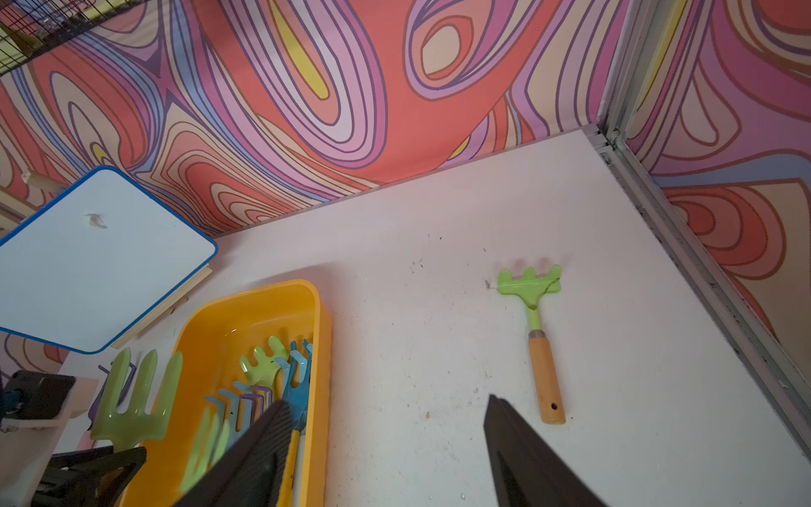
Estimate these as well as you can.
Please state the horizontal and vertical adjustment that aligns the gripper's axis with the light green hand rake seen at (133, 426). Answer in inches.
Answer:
Left by 11.8 inches and down by 8.9 inches.
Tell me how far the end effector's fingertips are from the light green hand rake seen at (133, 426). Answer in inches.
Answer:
Approx. 15.8 inches.
